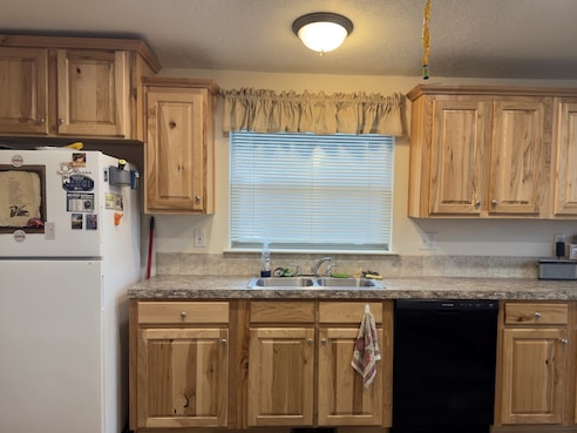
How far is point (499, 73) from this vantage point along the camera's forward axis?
2.89m

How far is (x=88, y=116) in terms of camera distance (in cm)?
258

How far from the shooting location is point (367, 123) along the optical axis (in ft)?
9.48

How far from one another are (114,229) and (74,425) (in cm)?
106

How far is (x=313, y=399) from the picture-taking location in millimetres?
2412

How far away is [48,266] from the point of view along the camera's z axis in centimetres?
222

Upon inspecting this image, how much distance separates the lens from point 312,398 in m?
2.41

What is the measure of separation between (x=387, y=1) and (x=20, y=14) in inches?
78.7

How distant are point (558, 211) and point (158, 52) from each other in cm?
284

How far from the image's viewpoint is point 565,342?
2.35 metres

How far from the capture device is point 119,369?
2489 mm

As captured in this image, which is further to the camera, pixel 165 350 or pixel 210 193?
pixel 210 193

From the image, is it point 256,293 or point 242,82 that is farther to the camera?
point 242,82

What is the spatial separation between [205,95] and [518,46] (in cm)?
199

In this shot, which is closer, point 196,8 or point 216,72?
point 196,8

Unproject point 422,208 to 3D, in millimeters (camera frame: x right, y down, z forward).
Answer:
(916, -55, 2751)

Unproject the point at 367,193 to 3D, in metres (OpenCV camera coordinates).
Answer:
(0.59, -0.17, 3.05)

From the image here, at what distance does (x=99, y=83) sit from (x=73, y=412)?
1.85 metres

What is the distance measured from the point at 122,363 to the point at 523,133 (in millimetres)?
2921

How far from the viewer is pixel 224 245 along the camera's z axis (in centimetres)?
305

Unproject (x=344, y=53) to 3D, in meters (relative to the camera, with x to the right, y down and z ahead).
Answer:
(0.37, -1.05, 2.70)
